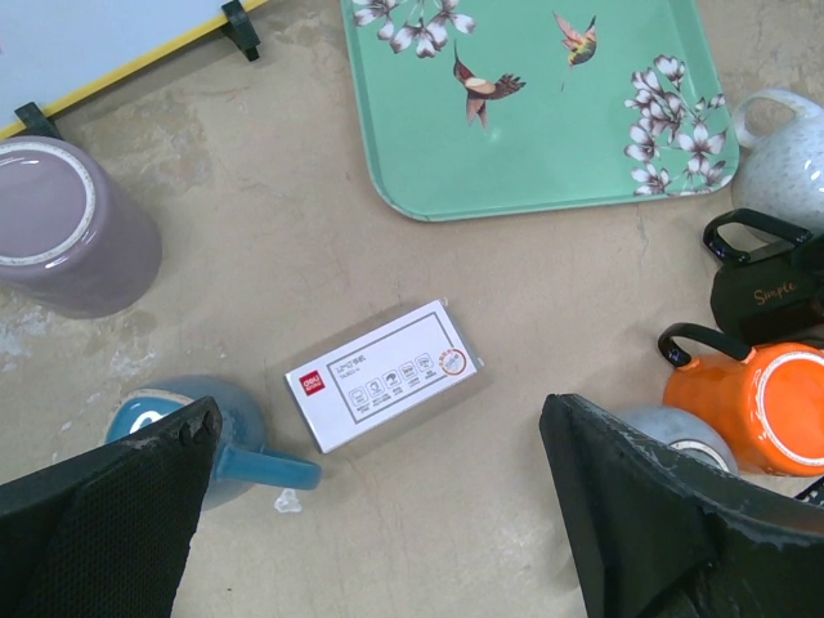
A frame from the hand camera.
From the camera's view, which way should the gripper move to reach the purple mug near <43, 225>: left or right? left
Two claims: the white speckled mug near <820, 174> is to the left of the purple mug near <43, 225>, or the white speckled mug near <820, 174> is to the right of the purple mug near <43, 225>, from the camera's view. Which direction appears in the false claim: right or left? left
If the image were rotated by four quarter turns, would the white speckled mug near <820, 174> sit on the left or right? right
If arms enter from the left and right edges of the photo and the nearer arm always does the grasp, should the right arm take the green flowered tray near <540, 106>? yes
